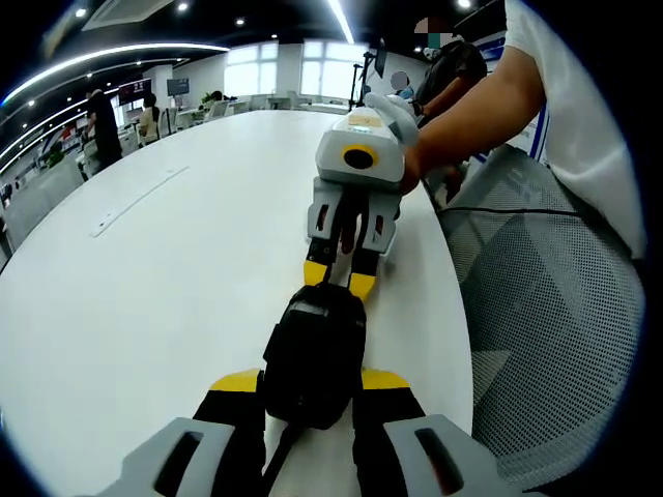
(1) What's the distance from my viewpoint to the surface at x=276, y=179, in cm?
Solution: Somewhere near 39.0 cm.
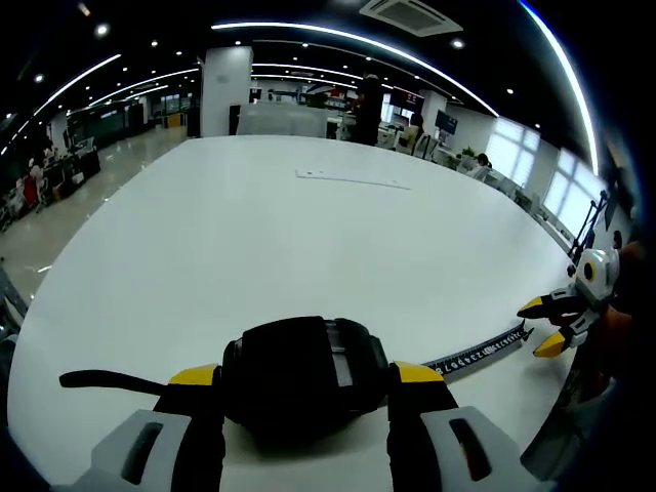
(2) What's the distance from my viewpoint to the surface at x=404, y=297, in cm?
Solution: Somewhere near 21.6 cm.
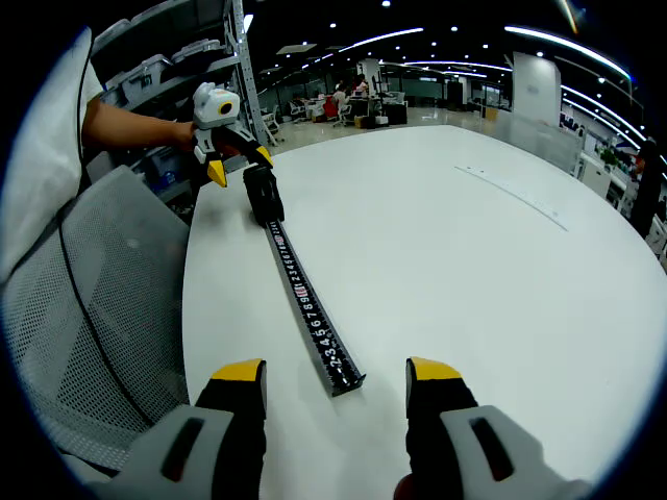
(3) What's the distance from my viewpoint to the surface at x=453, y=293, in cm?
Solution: Somewhere near 19.4 cm.
